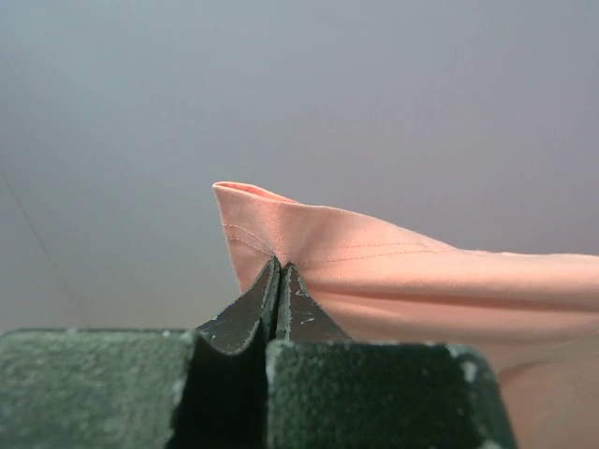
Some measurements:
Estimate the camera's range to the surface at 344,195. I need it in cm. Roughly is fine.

Depth: 51 cm.

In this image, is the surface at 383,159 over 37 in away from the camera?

No

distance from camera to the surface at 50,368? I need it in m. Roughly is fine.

The surface at 50,368 sits about 0.03 m away.

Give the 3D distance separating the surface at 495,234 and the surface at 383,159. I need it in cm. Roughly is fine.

About 23 cm, straight-line.

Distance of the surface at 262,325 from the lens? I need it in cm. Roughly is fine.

That's 8 cm.

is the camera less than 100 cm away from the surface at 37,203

Yes

